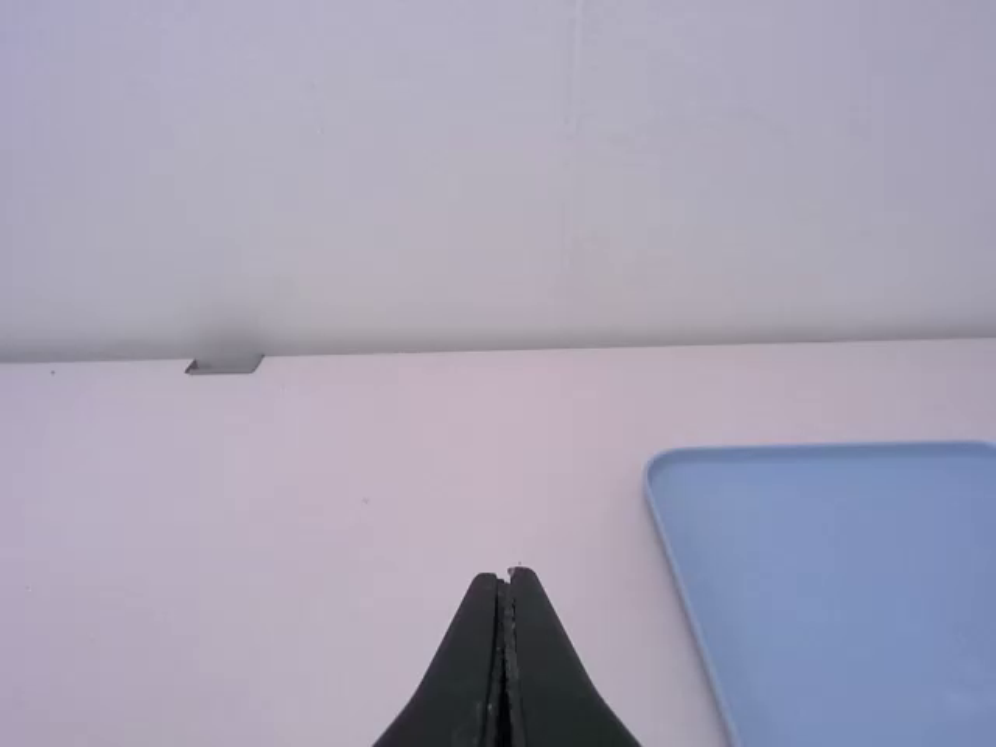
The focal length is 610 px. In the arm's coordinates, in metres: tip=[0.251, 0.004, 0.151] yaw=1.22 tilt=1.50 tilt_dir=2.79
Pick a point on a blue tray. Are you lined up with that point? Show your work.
Blue tray: at (834, 567)
Spot straight below the gripper: below the image
Offset right in the image ≈ 0.189 m
Offset up in the image ≈ 0.183 m
Image right, in the arm's axes = (cos(yaw), sin(yaw)) = (cos(1.22), sin(1.22)) = (0.344, 0.939)
Image up, in the arm's axes = (-sin(yaw), cos(yaw)) = (-0.939, 0.344)
Move = offset right × image right + offset up × image up = 0.189 × (0.344, 0.939) + 0.183 × (-0.939, 0.344) = (-0.107, 0.240) m
Goal = tip + move = (0.251, 0.004) + (-0.107, 0.240) = (0.144, 0.244) m
Distance to move = √((-0.107)² + 0.240²) = 0.263 m
Lined up (within 0.02 m)? 0.263 ≥ 0.02, so no
